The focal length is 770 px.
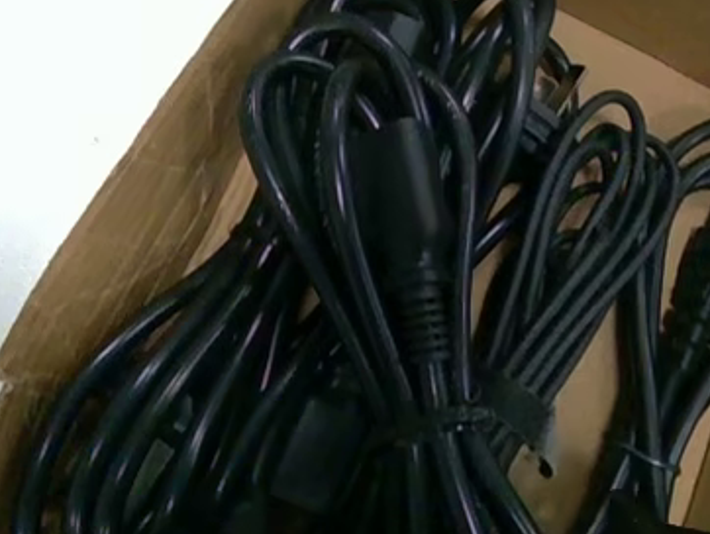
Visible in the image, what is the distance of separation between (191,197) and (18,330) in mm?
63

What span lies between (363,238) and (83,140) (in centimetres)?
11.5

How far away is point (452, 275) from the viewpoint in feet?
0.557

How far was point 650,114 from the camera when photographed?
0.830 ft

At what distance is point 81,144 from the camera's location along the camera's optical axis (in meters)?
0.239

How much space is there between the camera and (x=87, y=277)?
19.0 cm

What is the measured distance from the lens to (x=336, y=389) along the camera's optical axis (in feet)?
0.663

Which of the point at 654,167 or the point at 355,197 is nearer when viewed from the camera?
the point at 355,197

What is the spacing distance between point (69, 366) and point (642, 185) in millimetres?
168

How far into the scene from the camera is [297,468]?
201mm

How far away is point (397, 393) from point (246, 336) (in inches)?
2.05

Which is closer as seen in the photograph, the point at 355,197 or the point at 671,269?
the point at 355,197

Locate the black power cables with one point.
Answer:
[412, 328]

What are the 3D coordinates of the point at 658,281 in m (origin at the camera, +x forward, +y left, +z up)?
(0.229, -0.092, -0.004)

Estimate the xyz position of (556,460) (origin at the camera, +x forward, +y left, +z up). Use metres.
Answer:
(0.235, -0.061, -0.059)

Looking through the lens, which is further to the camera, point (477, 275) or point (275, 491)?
point (477, 275)

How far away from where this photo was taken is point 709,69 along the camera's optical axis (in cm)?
24.7

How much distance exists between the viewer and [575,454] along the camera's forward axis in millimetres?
236
